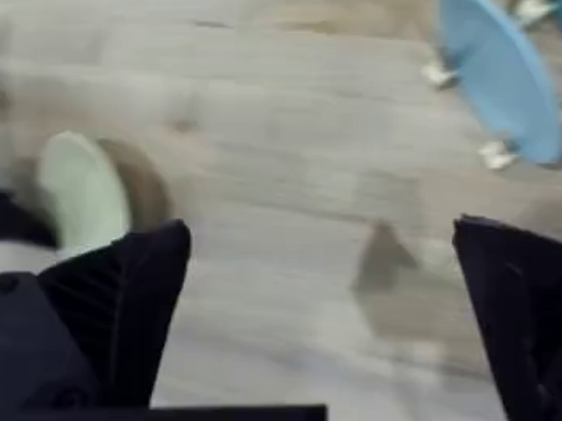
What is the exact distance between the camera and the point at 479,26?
307 mm

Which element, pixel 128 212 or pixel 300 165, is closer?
pixel 300 165

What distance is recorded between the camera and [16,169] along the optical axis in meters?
0.51

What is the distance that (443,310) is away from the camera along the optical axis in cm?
39.4

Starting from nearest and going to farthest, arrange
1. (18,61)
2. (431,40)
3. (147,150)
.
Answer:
(431,40)
(147,150)
(18,61)

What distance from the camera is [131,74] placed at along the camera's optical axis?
47.9cm

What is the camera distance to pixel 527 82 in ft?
0.95

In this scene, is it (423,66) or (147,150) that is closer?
(423,66)

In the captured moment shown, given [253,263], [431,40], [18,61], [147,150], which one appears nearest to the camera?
[431,40]

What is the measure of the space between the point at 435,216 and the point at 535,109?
11.6 cm

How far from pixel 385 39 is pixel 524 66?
149 mm

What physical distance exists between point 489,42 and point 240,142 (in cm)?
20.3

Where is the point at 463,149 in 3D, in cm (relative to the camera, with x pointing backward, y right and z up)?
(-39.3, 12.6, 4.2)

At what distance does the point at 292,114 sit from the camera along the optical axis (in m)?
0.43

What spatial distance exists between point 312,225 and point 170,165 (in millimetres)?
126

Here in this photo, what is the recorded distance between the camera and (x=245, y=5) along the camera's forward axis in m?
0.45

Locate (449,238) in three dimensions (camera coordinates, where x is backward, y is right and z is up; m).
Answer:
(-0.394, 0.115, -0.019)

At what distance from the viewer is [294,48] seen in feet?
1.43

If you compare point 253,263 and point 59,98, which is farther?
point 59,98

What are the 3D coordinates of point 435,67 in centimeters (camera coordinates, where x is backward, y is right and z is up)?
(-38.4, 10.4, 9.6)

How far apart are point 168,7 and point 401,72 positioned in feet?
0.65

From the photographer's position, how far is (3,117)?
1.701 feet

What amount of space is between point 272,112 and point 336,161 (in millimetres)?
63
